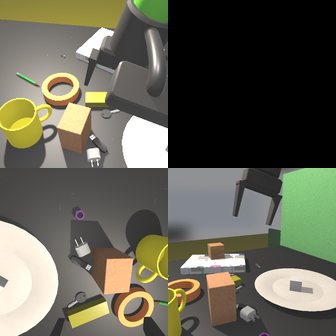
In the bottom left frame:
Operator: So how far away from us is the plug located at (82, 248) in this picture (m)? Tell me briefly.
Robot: The plug located at (82, 248) sits 0.323 m from the camera.
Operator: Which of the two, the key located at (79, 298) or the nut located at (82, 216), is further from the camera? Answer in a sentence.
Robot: Measured from the camera, the farther of the key located at (79, 298) and the nut located at (82, 216) is the key.
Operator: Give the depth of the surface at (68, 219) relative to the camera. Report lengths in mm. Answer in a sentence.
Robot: The distance from the camera to the surface at (68, 219) is 324 mm.
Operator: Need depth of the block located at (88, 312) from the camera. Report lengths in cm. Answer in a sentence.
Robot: From where the picture was taken, the block located at (88, 312) is about 36.7 cm away.
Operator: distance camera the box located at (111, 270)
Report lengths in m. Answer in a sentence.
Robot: From the viewpoint of this photo, the box located at (111, 270) is 0.273 m away.
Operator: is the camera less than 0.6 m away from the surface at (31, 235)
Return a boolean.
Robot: True
